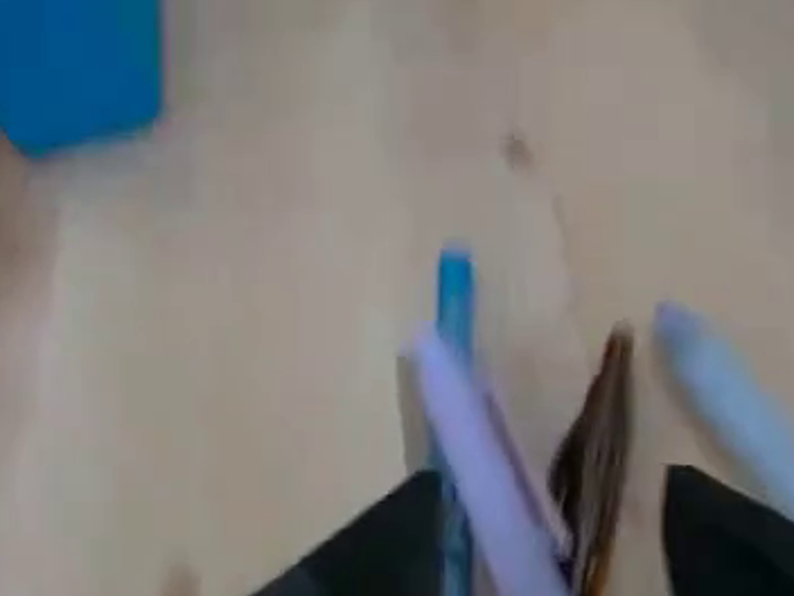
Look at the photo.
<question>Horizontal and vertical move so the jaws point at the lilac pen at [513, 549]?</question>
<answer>0.5 cm left and 2.3 cm down, then it's aligned.</answer>
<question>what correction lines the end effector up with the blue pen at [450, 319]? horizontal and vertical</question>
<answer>1.9 cm left and 0.6 cm up should do it.</answer>
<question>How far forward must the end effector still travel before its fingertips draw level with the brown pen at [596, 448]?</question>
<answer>About 4.3 cm, forward only.</answer>
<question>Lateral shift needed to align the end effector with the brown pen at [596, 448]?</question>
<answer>1.3 cm right, more or less.</answer>
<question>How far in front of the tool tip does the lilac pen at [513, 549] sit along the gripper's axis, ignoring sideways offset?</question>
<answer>2.0 cm or so.</answer>
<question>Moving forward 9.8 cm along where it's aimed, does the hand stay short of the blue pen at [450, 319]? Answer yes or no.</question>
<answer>No</answer>
